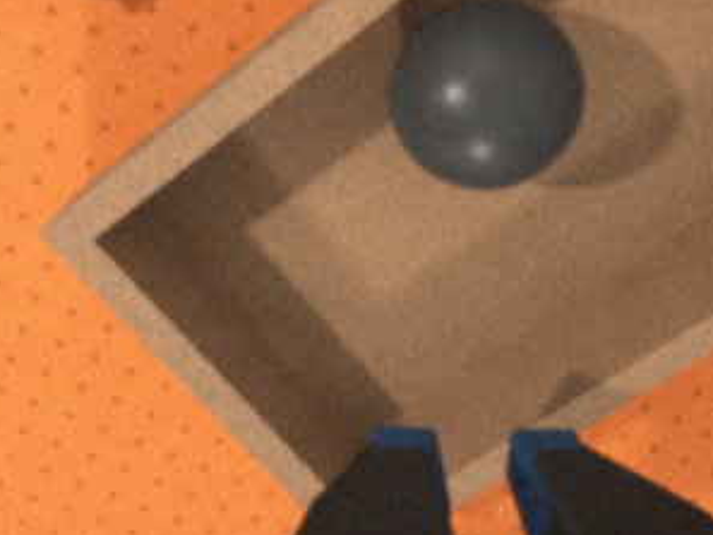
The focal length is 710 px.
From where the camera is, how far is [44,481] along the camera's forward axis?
20.9cm

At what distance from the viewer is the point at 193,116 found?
133 millimetres

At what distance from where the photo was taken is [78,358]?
19.3cm

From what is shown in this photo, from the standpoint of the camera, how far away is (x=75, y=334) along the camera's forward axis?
0.622ft

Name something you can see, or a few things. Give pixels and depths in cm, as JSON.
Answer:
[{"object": "tray", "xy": [678, 178], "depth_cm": 17.9}, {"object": "ball", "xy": [486, 94], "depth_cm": 12.8}]

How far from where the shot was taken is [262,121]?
16.6cm

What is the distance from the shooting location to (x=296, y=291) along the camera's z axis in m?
0.185

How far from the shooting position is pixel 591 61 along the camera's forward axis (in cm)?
16.5

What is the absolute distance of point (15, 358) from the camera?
0.191 meters
